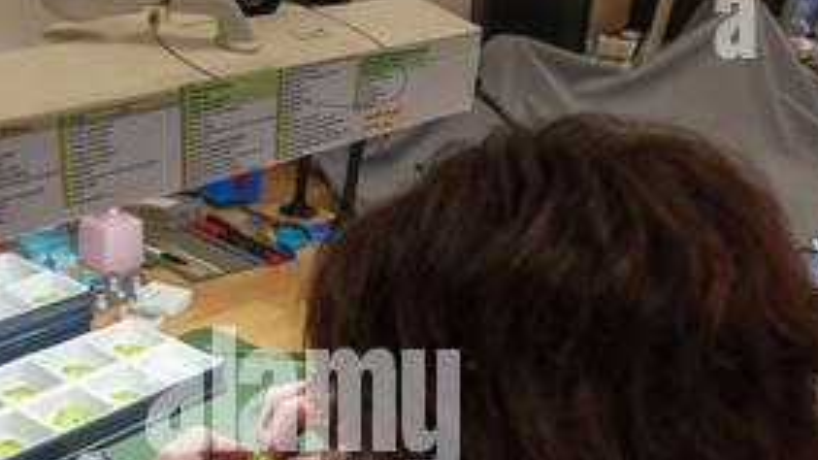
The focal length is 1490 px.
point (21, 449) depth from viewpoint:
94.3cm.
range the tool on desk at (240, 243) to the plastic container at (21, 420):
38.1cm.
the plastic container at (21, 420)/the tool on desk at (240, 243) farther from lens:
The tool on desk.
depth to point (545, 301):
63.4cm.
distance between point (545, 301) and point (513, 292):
1.5cm.
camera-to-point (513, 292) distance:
64.0cm.
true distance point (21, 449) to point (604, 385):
43.5cm.
